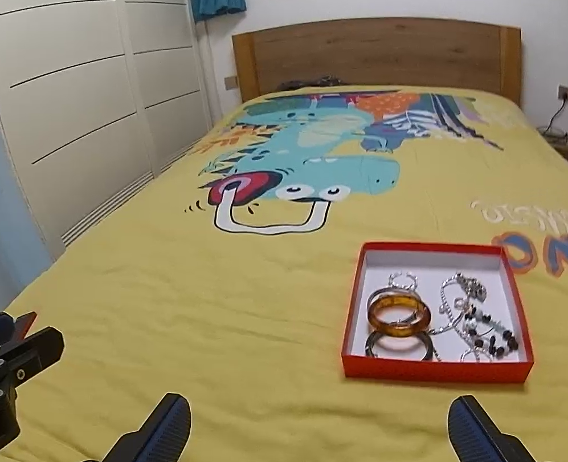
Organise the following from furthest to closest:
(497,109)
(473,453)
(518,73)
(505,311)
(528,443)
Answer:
(518,73)
(497,109)
(505,311)
(528,443)
(473,453)

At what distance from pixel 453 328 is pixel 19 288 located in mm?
1682

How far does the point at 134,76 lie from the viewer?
1.46 m

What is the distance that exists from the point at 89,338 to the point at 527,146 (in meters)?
1.35

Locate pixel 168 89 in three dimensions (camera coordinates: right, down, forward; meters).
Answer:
(-0.630, -0.790, 1.734)

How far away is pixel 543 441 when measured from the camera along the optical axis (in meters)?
0.21

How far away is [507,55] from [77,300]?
2.06 m

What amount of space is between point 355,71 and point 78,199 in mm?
1476

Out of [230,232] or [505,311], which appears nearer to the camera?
[505,311]

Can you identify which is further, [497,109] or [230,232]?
[497,109]

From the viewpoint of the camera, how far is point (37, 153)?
99.3cm

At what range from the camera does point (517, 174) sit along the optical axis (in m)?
0.76

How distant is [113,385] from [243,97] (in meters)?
1.91

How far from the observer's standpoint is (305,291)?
0.47 metres

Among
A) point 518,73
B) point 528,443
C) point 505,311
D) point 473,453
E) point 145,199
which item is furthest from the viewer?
point 518,73

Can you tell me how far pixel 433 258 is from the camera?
46.1 centimetres

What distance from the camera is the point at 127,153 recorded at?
1466mm

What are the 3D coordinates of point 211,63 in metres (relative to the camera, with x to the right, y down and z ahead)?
(-0.473, -1.087, 2.033)

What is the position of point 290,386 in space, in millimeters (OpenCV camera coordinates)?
(5, 165, 346)

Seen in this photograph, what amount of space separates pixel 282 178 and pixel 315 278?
41.3 cm

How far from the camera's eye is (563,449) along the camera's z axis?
0.20 meters

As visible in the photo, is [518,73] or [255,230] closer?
[255,230]

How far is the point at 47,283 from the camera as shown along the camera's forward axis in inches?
27.80
